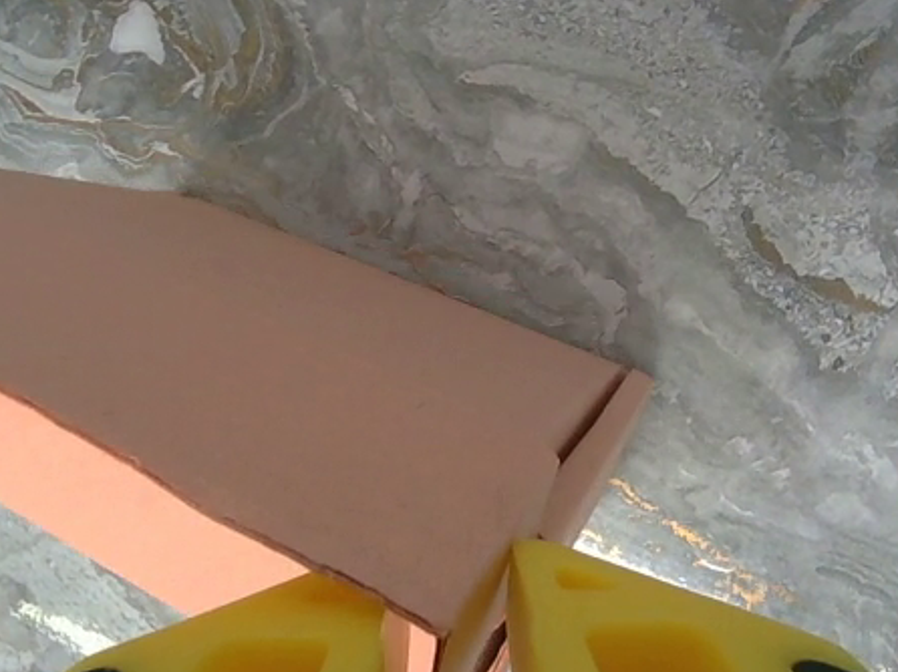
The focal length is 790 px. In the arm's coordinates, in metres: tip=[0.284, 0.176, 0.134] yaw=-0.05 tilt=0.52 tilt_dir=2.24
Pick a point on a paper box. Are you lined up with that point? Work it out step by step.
Paper box: at (232, 409)
Where the gripper would land: (456, 582)
Gap right in the picture ~ -0.031 m
Gap up in the picture ~ 0.018 m
Picture right, in the arm's axes = (cos(yaw), sin(yaw)) = (cos(-0.05), sin(-0.05)) = (0.999, -0.050)
Picture up, in the arm's axes = (-sin(yaw), cos(yaw)) = (0.050, 0.999)
Move = gap right * picture right + gap up * picture up = -0.031 * (0.999, -0.050) + 0.018 * (0.050, 0.999) = (-0.030, 0.020) m
New position = tip + move = (0.284, 0.176) + (-0.030, 0.020) = (0.254, 0.196) m
Distance to move = sqrt((-0.030)**2 + 0.020**2) = 0.036 m
Lined up (within 0.02 m)? 0.036 >= 0.02, so no
